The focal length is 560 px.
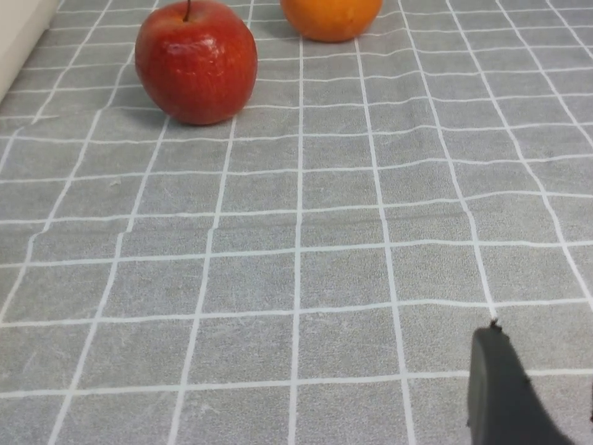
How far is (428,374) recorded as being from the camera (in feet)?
0.796

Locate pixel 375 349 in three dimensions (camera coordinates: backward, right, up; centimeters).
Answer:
(-25.4, 3.6, -5.8)

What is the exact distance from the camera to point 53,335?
276 millimetres

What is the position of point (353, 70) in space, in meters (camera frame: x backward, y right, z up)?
(-0.459, 0.046, 0.125)

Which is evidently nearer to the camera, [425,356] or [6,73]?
[425,356]

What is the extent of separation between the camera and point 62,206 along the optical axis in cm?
34.9

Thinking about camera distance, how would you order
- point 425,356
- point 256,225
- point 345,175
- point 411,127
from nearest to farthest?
1. point 425,356
2. point 256,225
3. point 345,175
4. point 411,127

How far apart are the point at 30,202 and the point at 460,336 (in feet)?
0.867

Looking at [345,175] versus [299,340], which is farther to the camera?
[345,175]

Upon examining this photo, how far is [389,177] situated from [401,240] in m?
0.059

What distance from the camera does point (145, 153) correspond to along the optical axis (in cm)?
38.6

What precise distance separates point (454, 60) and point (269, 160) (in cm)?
19.9

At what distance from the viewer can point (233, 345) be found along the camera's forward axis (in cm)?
26.3

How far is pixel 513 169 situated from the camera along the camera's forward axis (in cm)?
34.9

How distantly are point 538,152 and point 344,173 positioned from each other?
130mm

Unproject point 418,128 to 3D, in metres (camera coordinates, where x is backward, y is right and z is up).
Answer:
(-0.389, 0.086, 0.066)

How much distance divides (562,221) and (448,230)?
6.6cm

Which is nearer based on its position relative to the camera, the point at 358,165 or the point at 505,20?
the point at 358,165

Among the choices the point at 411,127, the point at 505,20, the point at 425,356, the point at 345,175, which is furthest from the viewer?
the point at 505,20

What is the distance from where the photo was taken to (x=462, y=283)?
0.916 ft

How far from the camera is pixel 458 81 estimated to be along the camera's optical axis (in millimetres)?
436

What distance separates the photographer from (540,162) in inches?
13.90

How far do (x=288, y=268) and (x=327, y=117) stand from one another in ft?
0.499
